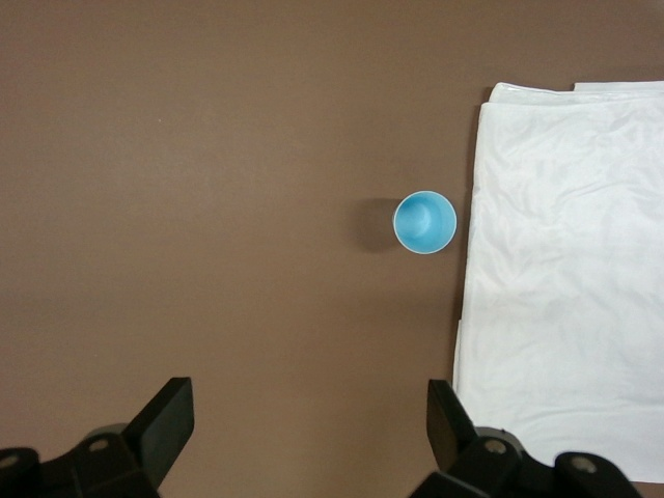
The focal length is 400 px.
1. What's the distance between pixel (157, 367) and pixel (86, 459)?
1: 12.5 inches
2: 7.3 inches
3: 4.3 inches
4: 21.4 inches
4
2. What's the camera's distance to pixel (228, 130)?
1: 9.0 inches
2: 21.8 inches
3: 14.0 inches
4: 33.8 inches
2
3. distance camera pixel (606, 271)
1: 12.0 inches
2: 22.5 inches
2
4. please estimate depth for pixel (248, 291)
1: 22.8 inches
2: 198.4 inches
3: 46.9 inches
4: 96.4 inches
1
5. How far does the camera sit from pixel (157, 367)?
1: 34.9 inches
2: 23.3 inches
2
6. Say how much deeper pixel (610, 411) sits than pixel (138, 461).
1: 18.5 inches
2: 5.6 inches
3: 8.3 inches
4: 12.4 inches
1
